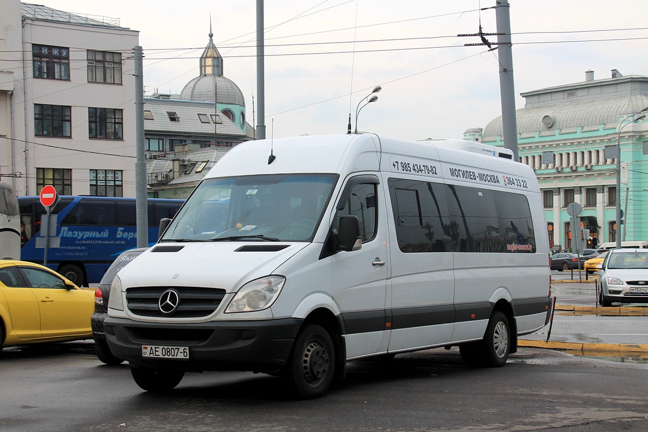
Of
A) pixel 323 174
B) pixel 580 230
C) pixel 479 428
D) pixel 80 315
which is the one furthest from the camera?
pixel 580 230

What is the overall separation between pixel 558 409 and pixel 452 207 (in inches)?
131

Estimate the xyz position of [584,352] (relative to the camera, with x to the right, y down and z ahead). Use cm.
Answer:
(380, 200, 1224)

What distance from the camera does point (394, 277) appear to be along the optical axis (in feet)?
28.6

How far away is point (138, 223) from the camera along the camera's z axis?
64.1 feet

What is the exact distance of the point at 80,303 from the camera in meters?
12.8

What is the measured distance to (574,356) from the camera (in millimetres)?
11930

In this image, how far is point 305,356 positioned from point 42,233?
11.7m

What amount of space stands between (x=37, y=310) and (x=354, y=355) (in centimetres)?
604

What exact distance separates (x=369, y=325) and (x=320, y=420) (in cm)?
176

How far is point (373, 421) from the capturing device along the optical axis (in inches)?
263

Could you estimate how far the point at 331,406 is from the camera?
24.1ft

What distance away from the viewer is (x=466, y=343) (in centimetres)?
1020

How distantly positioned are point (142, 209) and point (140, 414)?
510 inches

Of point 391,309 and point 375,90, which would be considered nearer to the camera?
point 391,309

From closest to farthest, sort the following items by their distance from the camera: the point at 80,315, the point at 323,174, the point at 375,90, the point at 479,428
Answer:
the point at 479,428 → the point at 323,174 → the point at 80,315 → the point at 375,90

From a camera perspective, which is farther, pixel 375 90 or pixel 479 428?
pixel 375 90

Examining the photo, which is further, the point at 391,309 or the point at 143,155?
the point at 143,155

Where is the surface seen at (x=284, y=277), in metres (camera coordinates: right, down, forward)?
(-0.34, 0.53, 7.20)

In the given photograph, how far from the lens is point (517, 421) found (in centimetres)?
669

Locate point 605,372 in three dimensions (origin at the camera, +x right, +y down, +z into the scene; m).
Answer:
(3.32, 1.85, 9.93)

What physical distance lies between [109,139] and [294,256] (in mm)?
45612

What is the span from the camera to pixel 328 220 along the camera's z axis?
7883 millimetres
